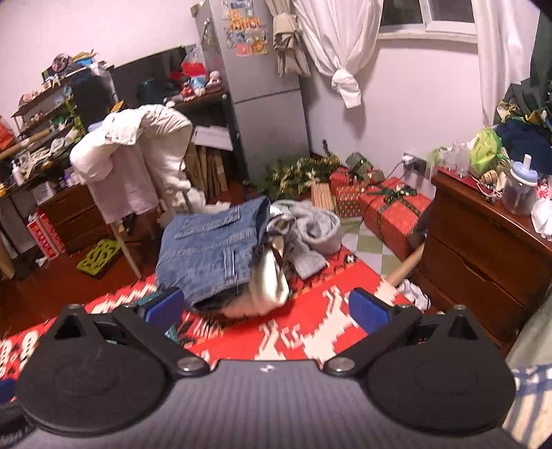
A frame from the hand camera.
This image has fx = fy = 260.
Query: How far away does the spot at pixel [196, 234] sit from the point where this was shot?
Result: about 42.4 centimeters
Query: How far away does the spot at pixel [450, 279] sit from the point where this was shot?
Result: about 75.3 centimeters
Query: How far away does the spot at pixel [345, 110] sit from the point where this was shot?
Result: about 138.9 centimeters
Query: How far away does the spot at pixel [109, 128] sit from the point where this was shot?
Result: about 70.8 centimeters
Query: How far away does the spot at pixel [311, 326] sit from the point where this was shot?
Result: about 34.5 centimeters
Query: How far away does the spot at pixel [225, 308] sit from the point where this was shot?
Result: about 36.2 centimeters
